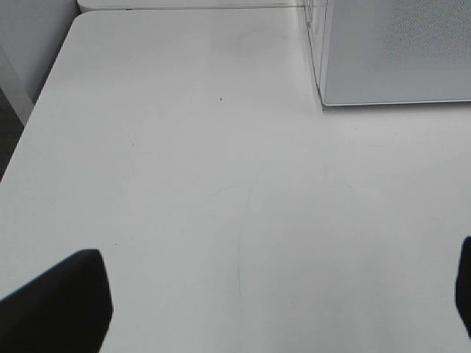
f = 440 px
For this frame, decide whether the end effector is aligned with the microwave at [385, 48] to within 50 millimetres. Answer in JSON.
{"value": false}
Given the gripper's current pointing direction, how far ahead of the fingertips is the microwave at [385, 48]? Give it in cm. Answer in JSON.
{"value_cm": 39.0}
